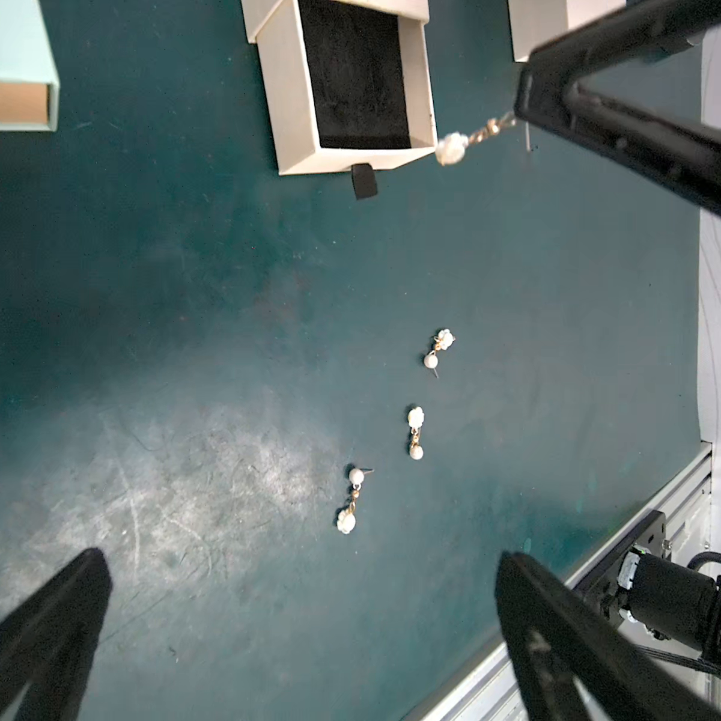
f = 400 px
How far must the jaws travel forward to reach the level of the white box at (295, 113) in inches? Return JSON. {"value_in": 5.0}
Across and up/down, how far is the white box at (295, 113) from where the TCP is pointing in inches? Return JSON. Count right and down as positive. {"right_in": -0.2, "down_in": -3.7}
